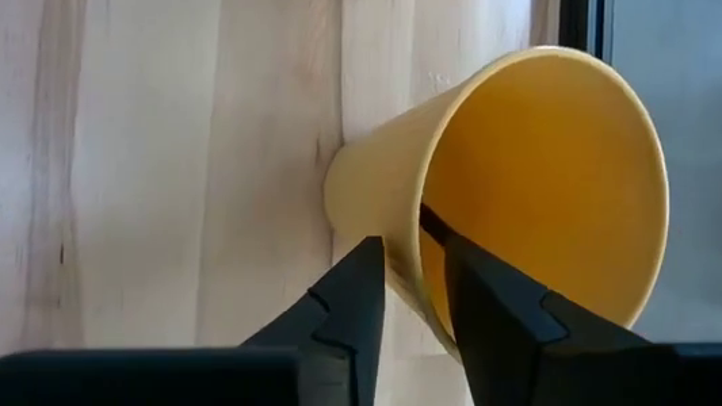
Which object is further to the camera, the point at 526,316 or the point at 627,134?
the point at 627,134

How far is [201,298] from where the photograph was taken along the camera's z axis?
0.17 m

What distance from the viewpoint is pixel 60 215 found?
15.5 centimetres

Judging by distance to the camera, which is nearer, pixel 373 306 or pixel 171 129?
pixel 373 306

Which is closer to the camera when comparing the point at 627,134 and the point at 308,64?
the point at 627,134

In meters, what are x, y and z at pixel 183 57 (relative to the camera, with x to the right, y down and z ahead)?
(-0.067, -0.056, 0.168)

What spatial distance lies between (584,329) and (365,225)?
2.81 inches

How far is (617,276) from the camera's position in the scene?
0.12 m

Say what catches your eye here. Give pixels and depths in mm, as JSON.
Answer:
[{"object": "yellow tapered cup", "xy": [547, 173], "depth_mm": 142}]

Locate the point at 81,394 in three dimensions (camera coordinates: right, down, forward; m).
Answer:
(-0.023, 0.016, 0.038)

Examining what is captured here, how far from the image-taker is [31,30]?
5.88 inches

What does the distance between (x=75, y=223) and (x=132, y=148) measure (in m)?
0.03

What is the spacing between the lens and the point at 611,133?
0.392 ft

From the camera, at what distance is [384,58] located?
201mm

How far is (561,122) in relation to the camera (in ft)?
0.42

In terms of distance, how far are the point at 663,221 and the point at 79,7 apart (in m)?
0.20

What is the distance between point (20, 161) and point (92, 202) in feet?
0.08

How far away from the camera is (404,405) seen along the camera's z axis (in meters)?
0.21
